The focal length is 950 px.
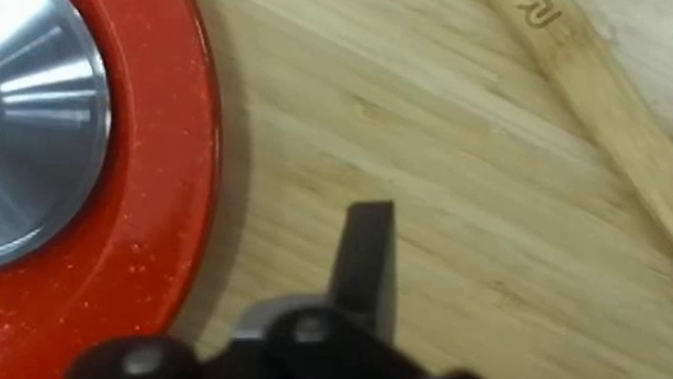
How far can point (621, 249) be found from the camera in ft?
1.125

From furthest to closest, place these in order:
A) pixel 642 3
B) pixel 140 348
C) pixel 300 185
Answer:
pixel 300 185 → pixel 642 3 → pixel 140 348

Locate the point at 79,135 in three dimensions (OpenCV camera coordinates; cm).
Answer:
(-9.0, -2.0, 35.3)

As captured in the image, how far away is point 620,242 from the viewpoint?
1.124 feet

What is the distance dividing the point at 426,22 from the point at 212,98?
80mm

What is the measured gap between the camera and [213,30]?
35.2 centimetres

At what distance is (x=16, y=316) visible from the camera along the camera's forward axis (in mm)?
368

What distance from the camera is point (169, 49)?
0.336 meters

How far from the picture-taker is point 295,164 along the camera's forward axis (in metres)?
0.356

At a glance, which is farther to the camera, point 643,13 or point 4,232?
point 4,232

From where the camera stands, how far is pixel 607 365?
1.154 ft

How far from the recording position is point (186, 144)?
340 millimetres

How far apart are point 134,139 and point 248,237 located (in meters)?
0.054

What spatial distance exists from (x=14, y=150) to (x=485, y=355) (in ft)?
0.607

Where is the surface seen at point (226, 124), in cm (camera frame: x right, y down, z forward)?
(-3.9, -2.4, 35.8)

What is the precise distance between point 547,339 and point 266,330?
0.253m

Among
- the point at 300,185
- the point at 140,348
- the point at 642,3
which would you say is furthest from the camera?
the point at 300,185

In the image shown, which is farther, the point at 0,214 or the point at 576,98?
the point at 0,214

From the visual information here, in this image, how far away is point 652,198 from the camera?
331 mm

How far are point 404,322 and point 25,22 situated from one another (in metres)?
0.173

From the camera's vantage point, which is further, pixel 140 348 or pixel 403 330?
pixel 403 330

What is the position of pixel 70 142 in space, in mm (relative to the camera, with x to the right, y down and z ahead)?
(-93, -17, 354)
